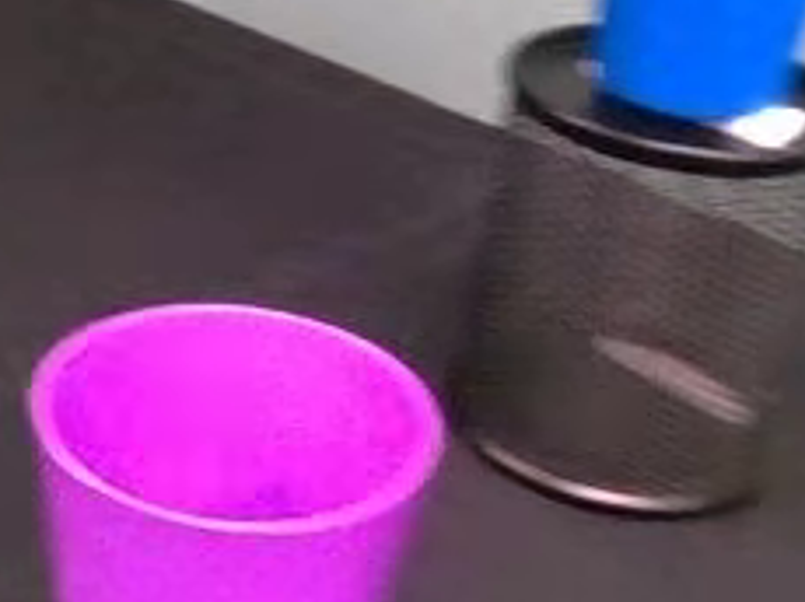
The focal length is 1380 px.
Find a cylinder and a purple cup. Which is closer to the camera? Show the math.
Cylinder: pixel (649, 267), depth ≈ 31.1 cm
Purple cup: pixel (236, 453), depth ≈ 26.1 cm
Comparison: 26.1 < 31.1
Closer: purple cup
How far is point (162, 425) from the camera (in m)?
0.26
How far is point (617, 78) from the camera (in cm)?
31.9
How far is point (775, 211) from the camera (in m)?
0.30
